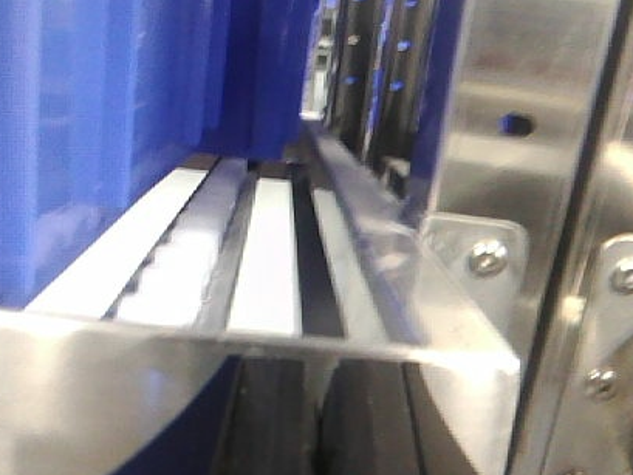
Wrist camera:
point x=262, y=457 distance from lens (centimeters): 9
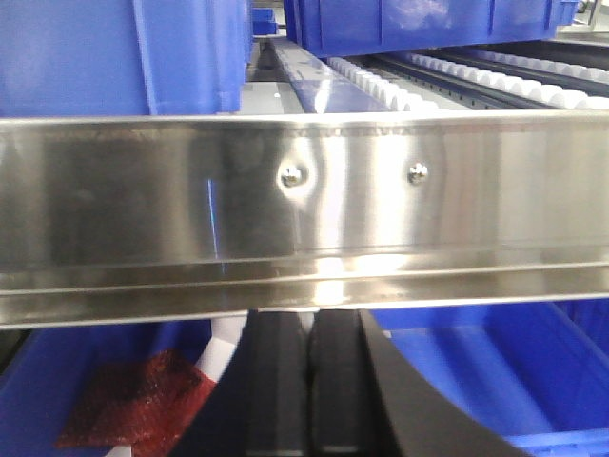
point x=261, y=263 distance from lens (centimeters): 23
